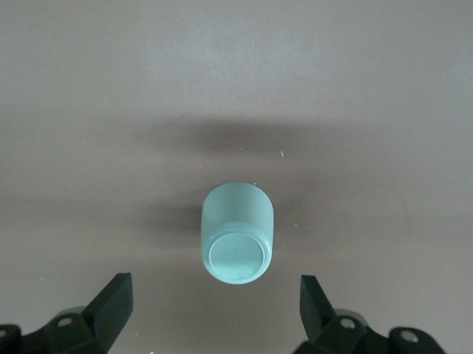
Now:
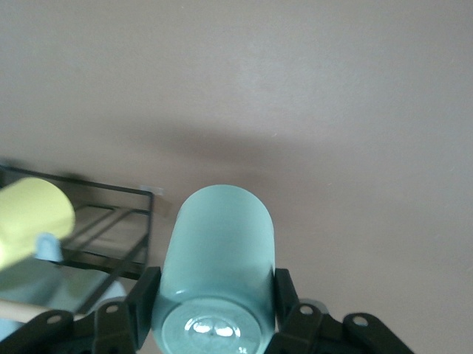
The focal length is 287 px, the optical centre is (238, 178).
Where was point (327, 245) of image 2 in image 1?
[108, 222]
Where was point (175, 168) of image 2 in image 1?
out of view
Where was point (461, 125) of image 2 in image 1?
[224, 39]
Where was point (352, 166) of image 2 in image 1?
[102, 116]
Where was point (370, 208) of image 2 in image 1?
[144, 168]
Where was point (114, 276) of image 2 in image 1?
out of view
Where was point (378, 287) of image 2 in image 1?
[189, 266]
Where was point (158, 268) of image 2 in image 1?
on the gripper
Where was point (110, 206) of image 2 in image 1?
out of view
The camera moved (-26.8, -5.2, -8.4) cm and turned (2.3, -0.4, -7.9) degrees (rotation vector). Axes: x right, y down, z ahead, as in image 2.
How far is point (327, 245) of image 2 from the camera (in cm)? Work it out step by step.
In image 1: (108, 222)
Lens distortion: small
With the camera's turn undone = (108, 222) rotated by (-2.3, 0.4, 7.9) degrees = (104, 215)
Shift in x = 104 - 327 = -223 px
Pixels from centre = 104 - 238 = -134 px
Depth = (focal length * move right - pixels from centre * move ahead) / shift = (287 * (-26.8) - (-134) * (-8.4)) / (-223) = (-7691.6 - 1125.6) / (-223) = -8817.2 / (-223) = 39.5 cm
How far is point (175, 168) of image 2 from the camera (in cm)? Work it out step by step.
In image 1: out of view, so can't triangulate
Estimated depth: about 37.7 cm
